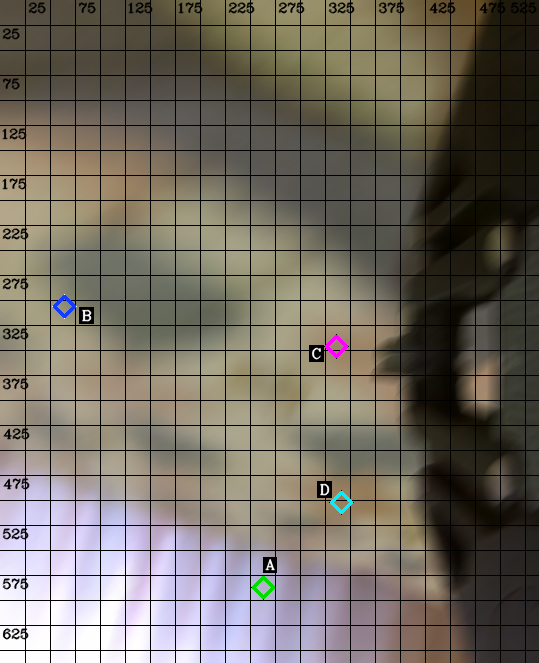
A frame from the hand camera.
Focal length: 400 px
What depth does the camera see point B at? 34.0 cm
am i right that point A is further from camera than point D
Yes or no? Yes
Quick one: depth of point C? 28.0 cm
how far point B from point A 129.2 cm
